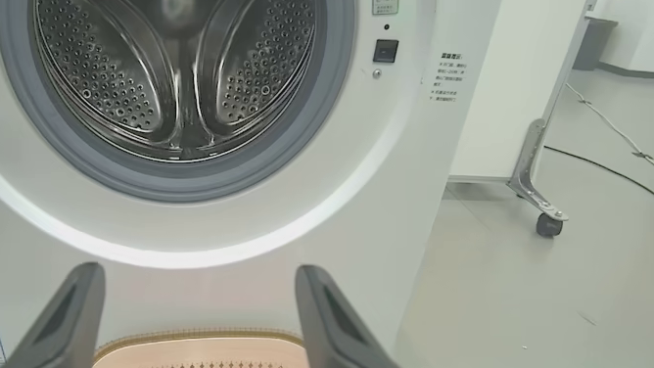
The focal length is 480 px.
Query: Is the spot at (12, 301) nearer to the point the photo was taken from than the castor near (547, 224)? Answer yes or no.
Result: yes
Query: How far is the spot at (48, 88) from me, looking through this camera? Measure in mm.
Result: 434mm
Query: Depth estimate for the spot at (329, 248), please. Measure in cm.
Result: 55.9cm
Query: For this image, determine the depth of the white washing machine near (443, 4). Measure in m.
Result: 0.490m
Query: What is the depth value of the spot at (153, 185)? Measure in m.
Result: 0.511m
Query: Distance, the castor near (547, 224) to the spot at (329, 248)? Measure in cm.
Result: 69.5cm
